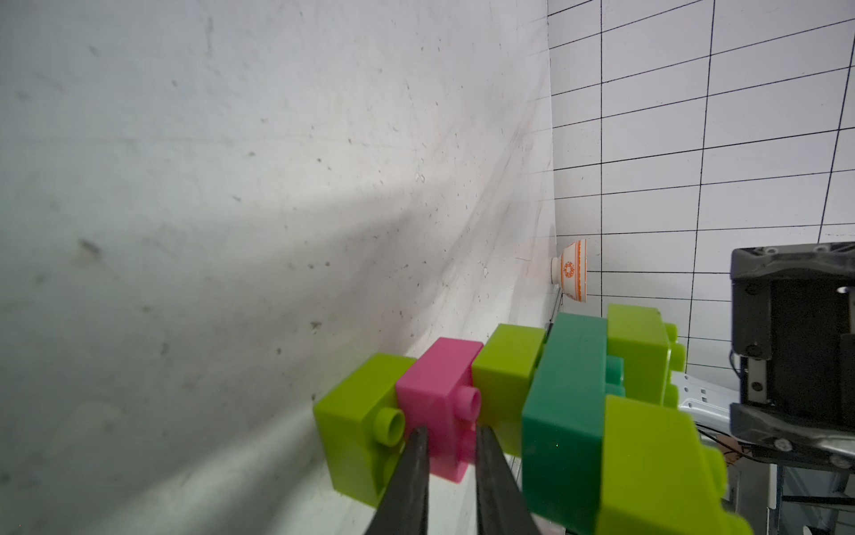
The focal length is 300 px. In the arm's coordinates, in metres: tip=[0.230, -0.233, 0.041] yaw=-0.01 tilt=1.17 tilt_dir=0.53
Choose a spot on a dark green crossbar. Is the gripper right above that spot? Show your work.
Dark green crossbar: at (565, 393)
Where the gripper would land: (437, 437)
Offset right in the picture ≈ 0.002 m
Offset up in the picture ≈ 0.019 m
Picture right, in the arm's axes = (cos(yaw), sin(yaw)) = (cos(-0.01), sin(-0.01)) = (1.000, -0.010)
Picture up, in the arm's axes = (-sin(yaw), cos(yaw)) = (0.010, 1.000)
Move = offset right · picture right + offset up · picture up = 0.002 · (1.000, -0.010) + 0.019 · (0.010, 1.000) = (0.002, 0.019) m
Target = tip + move = (0.230, -0.233) + (0.002, 0.019) = (0.232, -0.214) m
Length of the move = √(0.002² + 0.019²) = 0.019 m
Lined up (within 0.02 m)? 0.019 < 0.02, so yes
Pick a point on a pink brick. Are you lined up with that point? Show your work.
Pink brick: at (439, 380)
Where the gripper would land: (437, 437)
Offset right in the picture ≈ -0.003 m
Offset up in the picture ≈ 0.018 m
Picture right, in the arm's axes = (cos(yaw), sin(yaw)) = (cos(-0.01), sin(-0.01)) = (1.000, -0.010)
Picture up, in the arm's axes = (-sin(yaw), cos(yaw)) = (0.010, 1.000)
Move = offset right · picture right + offset up · picture up = -0.003 · (1.000, -0.010) + 0.018 · (0.010, 1.000) = (-0.003, 0.018) m
Target = tip + move = (0.230, -0.233) + (-0.003, 0.018) = (0.227, -0.215) m
Length of the move = √((-0.003)² + 0.018²) = 0.018 m
Lined up (within 0.02 m)? 0.018 < 0.02, so yes
